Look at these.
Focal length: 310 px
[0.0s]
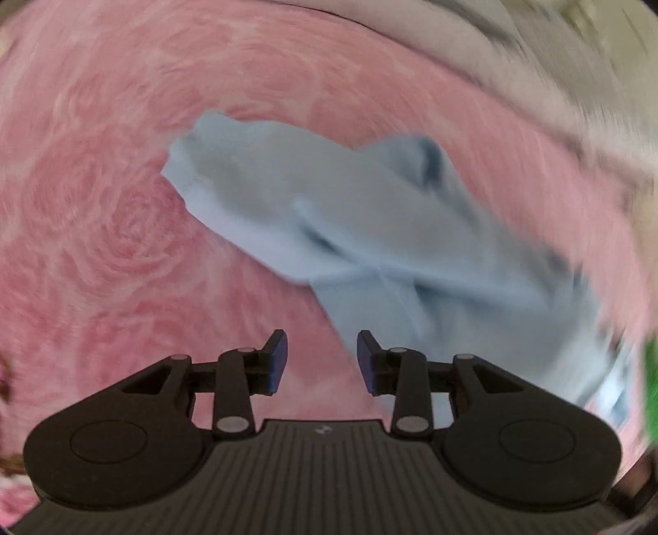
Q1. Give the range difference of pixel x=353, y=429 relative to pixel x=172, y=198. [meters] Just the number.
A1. -0.165

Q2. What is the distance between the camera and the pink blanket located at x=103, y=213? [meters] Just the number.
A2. 0.200

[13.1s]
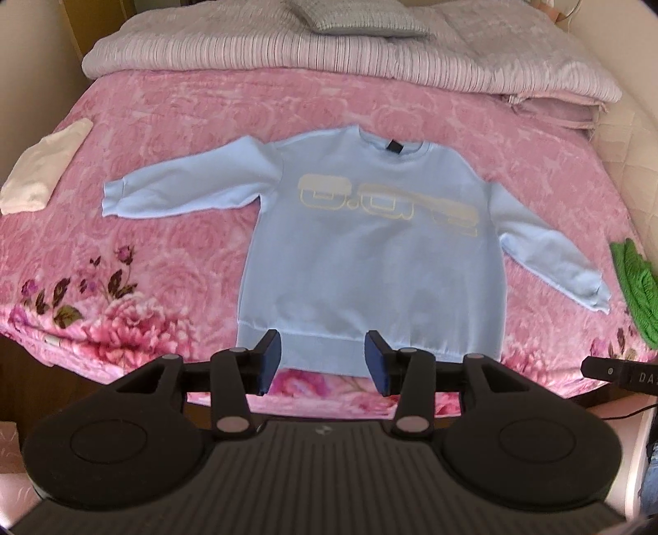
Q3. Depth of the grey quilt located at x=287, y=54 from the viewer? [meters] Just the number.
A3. 0.698

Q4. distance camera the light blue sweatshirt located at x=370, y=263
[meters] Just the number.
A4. 0.492

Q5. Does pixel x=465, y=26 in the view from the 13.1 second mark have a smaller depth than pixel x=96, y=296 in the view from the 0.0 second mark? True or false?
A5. False.

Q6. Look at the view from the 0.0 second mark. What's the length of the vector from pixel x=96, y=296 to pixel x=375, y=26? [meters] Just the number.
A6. 0.530

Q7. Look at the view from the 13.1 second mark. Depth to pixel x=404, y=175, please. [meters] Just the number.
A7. 0.598

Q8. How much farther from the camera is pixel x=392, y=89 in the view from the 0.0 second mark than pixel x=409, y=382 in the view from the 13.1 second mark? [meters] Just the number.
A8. 0.293

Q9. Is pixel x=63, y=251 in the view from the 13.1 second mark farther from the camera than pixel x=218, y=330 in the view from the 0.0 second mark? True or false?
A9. True.

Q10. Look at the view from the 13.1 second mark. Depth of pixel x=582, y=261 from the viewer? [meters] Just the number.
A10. 0.533

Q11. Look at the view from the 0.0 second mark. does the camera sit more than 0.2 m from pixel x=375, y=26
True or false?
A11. True.

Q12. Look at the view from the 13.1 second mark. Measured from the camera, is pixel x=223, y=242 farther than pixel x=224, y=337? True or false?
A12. True.

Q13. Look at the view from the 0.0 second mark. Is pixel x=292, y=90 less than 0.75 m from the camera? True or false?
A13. True.

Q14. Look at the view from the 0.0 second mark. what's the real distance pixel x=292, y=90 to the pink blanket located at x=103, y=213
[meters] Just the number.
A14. 0.241

